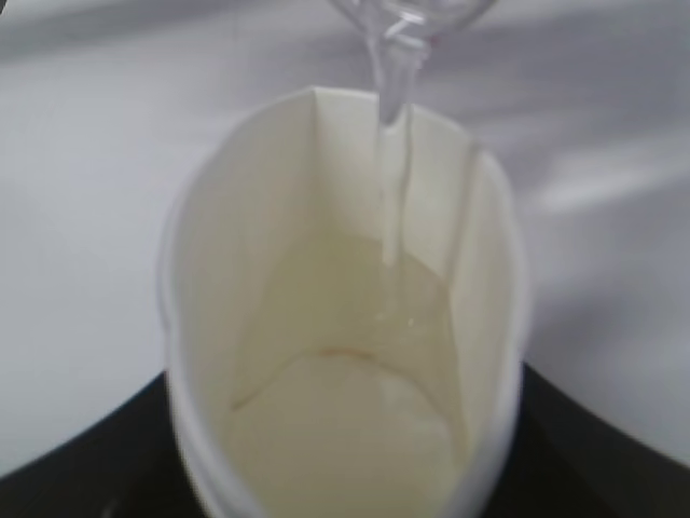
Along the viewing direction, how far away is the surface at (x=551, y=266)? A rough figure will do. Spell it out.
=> Twenty-two centimetres
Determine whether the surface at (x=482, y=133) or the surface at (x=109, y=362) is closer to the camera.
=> The surface at (x=109, y=362)
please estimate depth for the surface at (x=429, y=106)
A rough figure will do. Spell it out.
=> Twenty-nine centimetres
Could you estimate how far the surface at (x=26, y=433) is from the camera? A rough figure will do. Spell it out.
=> Twenty-one centimetres
